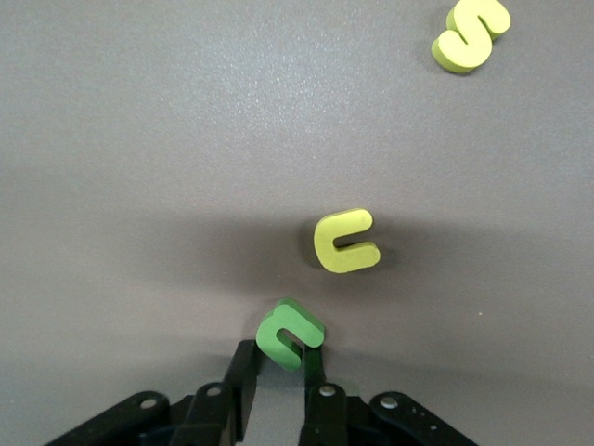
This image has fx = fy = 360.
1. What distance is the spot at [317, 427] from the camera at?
9 cm.
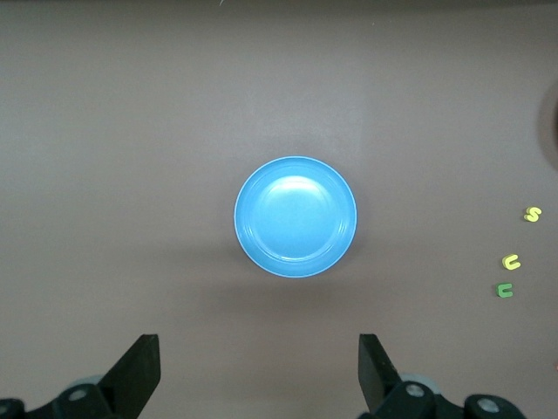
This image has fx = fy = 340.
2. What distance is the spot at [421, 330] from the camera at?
59 cm.
